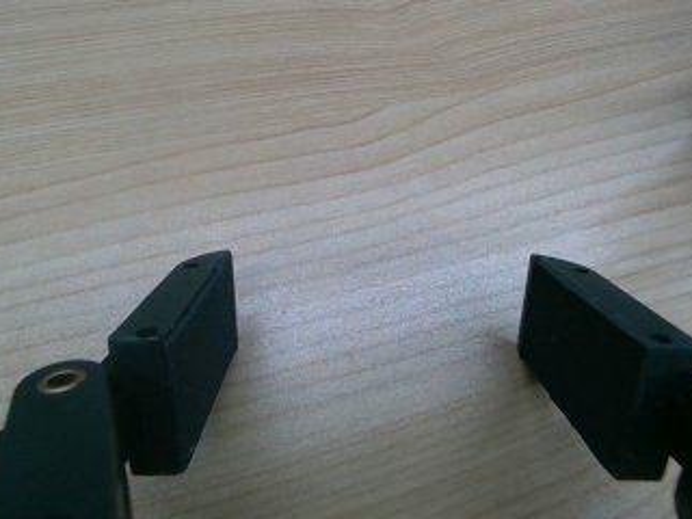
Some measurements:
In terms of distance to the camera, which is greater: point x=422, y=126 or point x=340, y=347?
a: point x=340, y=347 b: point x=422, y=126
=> b
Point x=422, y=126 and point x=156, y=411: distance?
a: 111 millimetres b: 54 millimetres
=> a
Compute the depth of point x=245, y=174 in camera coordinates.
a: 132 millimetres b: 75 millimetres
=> a
